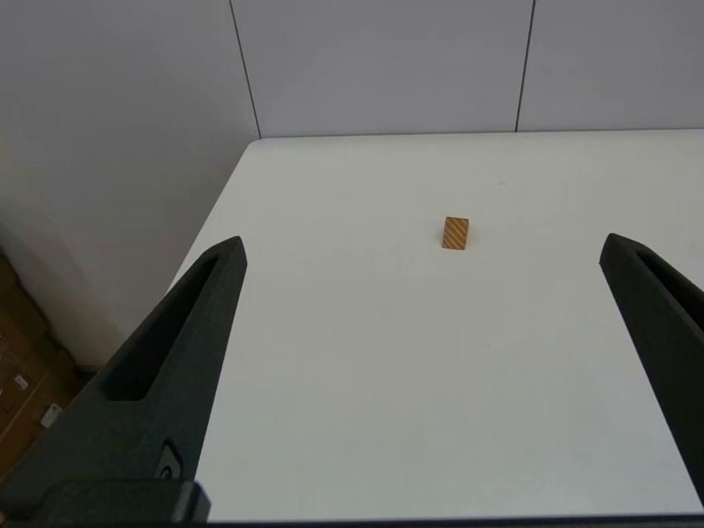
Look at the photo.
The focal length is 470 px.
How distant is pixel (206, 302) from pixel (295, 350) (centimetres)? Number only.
33.1
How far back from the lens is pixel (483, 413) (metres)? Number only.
0.354
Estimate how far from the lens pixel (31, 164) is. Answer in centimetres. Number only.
85.4
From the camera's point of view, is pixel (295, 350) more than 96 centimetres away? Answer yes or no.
No.
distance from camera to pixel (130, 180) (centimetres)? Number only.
85.3
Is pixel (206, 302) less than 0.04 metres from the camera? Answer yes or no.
No.
